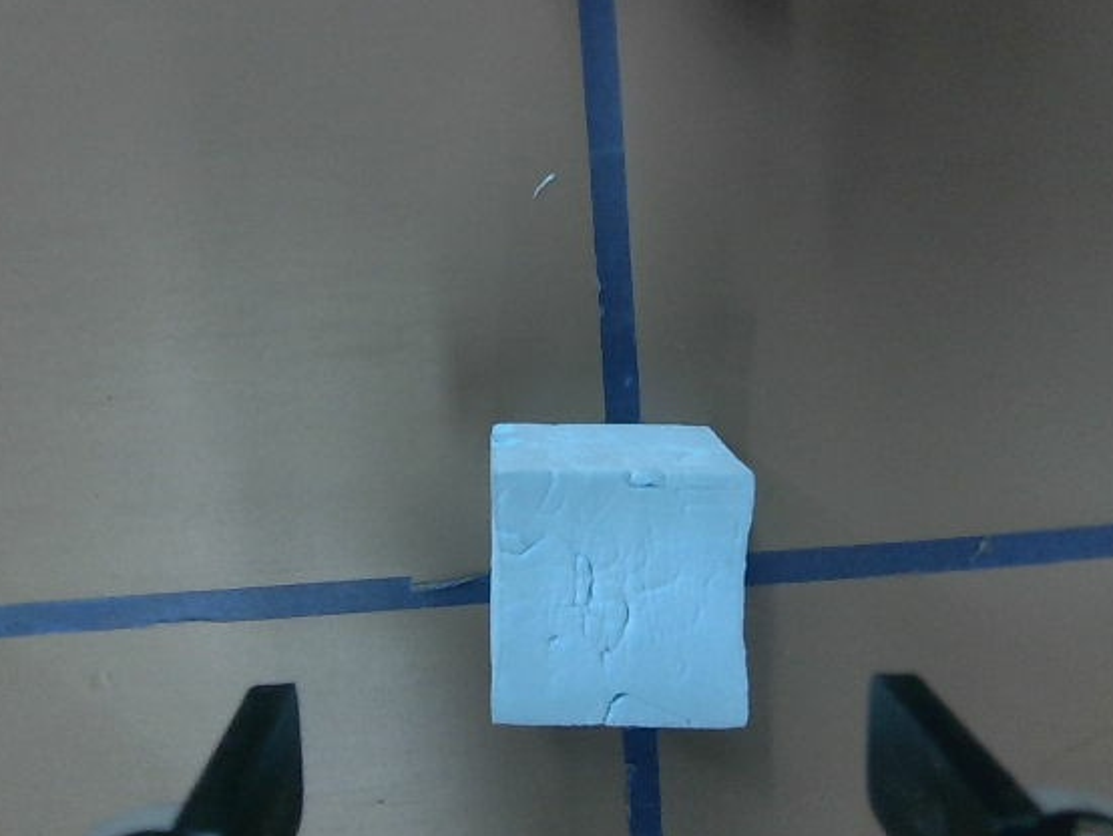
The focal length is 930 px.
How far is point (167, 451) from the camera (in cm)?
26.7
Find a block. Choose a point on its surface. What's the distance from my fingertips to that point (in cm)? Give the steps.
Where the fingertips would meet: pixel (577, 699), depth ≈ 16.0 cm
Block: pixel (617, 521), depth ≈ 20.8 cm
Ahead = object depth − fingertip depth = 20.8 − 16.0 = 4.8 cm
Right of the fingertips ≈ 1.3 cm
Down from the fingertips ≈ -2.3 cm
Total distance = √(ahead² + right² + down²) = √(4.8² + 1.3² + (-2.3)²) = 5.5 cm
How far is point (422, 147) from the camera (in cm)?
25.6
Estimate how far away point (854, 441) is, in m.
0.265
